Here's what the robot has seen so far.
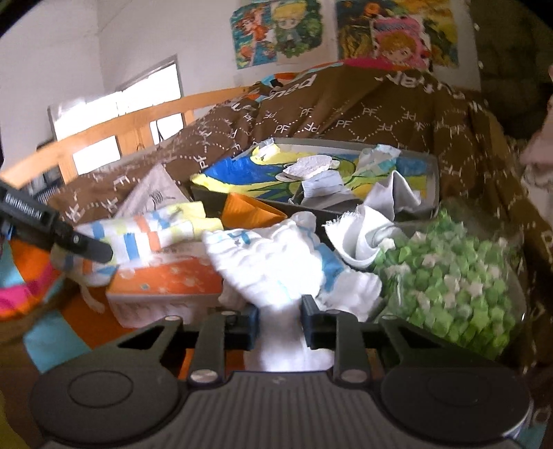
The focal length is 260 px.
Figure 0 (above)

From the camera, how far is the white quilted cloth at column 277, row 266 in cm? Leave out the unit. 15.0
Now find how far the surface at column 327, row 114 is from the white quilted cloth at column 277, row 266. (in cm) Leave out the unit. 52.1
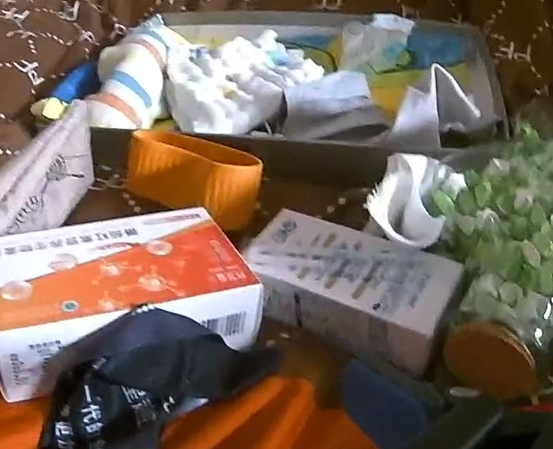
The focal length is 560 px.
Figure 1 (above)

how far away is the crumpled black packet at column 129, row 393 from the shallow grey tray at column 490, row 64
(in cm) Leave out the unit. 39.6
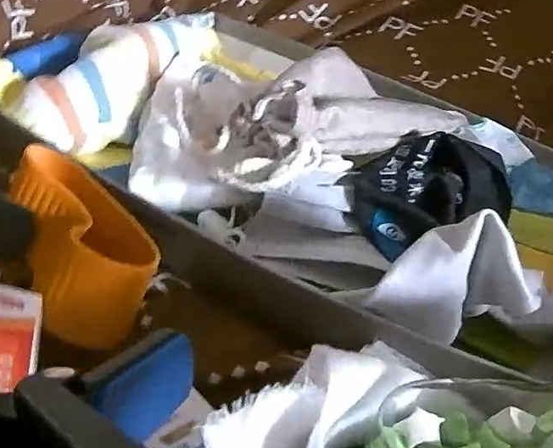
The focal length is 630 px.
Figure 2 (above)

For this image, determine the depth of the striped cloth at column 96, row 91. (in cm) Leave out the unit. 34.9
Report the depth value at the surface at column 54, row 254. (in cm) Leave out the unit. 23.1
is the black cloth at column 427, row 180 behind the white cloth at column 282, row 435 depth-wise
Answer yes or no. yes
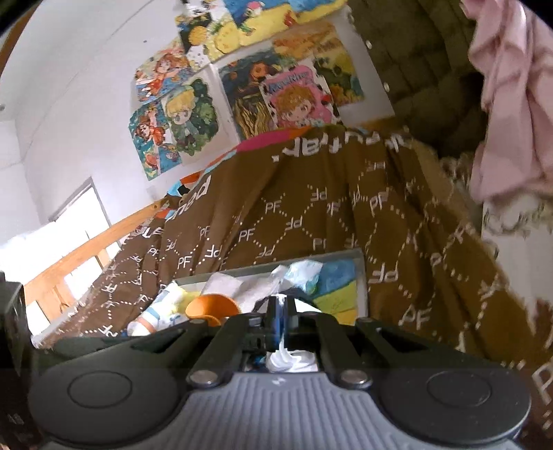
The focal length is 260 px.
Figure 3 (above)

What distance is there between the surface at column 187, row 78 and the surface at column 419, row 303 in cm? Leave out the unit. 118.3
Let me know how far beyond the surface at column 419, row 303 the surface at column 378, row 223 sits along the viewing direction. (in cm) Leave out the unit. 9.9
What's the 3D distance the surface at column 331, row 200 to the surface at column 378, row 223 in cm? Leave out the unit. 14.0
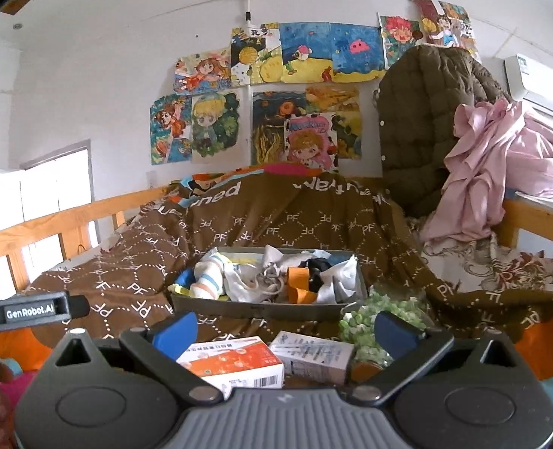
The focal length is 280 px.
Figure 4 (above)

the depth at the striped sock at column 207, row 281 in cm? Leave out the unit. 50.4
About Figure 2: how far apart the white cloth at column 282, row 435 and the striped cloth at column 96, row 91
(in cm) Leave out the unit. 25.7
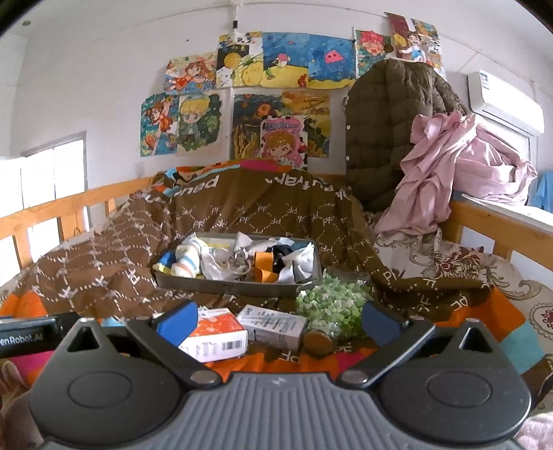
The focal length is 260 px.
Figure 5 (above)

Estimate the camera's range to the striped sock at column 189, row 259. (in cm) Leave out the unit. 54.5
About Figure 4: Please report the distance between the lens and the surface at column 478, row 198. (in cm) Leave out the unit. 49.8
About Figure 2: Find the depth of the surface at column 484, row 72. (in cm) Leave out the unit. 50.1
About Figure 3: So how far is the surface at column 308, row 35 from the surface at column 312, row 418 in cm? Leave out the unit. 109.7
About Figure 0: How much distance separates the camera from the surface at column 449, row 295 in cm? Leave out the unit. 14.3
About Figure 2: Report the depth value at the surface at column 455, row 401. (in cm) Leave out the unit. 17.6
